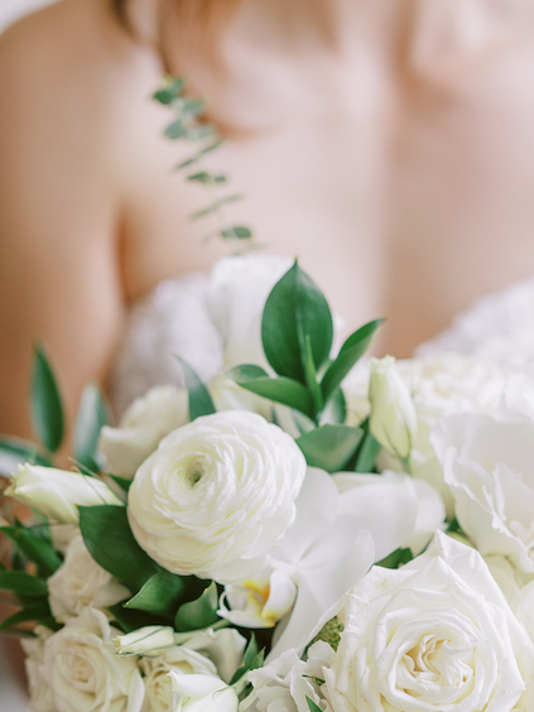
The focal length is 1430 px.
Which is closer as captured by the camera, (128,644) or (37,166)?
(128,644)

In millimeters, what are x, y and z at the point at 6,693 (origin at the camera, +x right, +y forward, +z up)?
(-688, 3751, -890)

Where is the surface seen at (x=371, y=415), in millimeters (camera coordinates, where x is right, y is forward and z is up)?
(52, 710, -30)

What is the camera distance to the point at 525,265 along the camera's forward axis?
122 cm

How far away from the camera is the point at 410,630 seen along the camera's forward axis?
1.90 feet

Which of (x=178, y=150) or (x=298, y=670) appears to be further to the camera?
(x=178, y=150)

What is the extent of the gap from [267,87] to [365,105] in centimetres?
9

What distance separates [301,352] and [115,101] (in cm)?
60

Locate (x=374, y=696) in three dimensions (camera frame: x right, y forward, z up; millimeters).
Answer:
(44, 579, -140)

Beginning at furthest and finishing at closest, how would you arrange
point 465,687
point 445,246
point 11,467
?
point 445,246, point 11,467, point 465,687

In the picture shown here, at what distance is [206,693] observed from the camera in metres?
0.62

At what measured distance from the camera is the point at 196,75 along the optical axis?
4.22ft

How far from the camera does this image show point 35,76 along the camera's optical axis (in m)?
1.28

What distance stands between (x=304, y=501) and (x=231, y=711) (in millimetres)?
105

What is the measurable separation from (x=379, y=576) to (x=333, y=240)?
0.66 metres

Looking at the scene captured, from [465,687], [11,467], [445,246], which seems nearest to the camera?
[465,687]

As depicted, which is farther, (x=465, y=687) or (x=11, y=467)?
(x=11, y=467)

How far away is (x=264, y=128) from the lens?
1.28 metres

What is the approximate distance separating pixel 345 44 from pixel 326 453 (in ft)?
2.29

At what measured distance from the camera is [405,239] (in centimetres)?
124

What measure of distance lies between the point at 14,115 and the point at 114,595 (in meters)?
0.68

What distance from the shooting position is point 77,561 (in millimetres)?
699

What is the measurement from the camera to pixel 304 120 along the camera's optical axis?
1.29m
